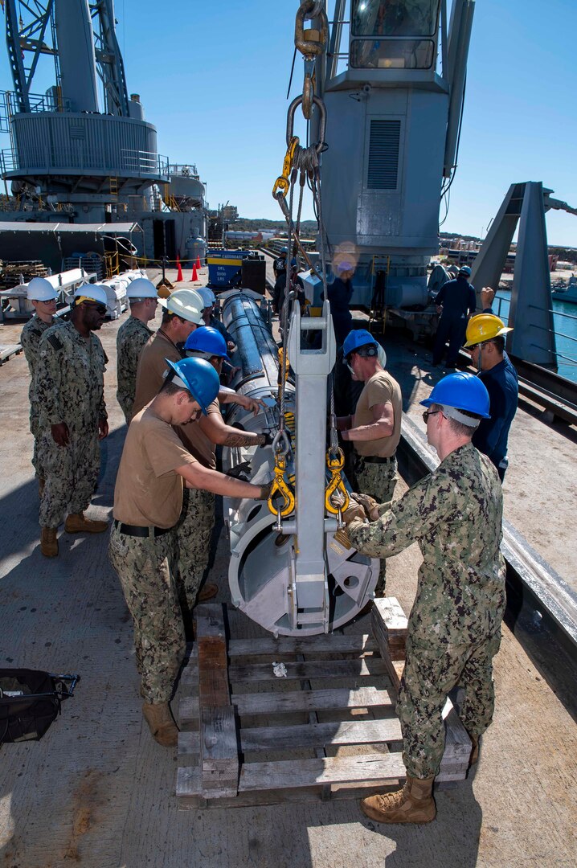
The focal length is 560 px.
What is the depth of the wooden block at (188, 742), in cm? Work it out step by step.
Endpoints: (188, 731), (188, 756)
Real size ≈ 11.5 cm
Size in the image = 756 − 731 = 25 px
Distance from the camera = focal length × real size ÷ size in the image = 560 × 11.5 ÷ 25 = 257.6 cm
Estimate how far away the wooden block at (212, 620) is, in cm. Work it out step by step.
Endpoints: (209, 602), (209, 635)
Real size ≈ 18.6 cm
Size in the image = 635 − 602 = 33 px
Distance from the camera = focal length × real size ÷ size in the image = 560 × 18.6 ÷ 33 = 315.6 cm
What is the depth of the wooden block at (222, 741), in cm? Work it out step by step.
Endpoints: (215, 707), (219, 787)
Real size ≈ 35.5 cm
Size in the image = √((219 − 215)² + (787 − 707)²) = 80 px
Distance from the camera = focal length × real size ÷ size in the image = 560 × 35.5 ÷ 80 = 248.5 cm
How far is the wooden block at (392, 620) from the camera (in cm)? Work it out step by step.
Endpoints: (376, 598), (403, 649)
Real size ≈ 33.3 cm
Size in the image = √((403 − 376)² + (649 − 598)²) = 58 px
Distance from the camera = focal length × real size ÷ size in the image = 560 × 33.3 ÷ 58 = 321.5 cm
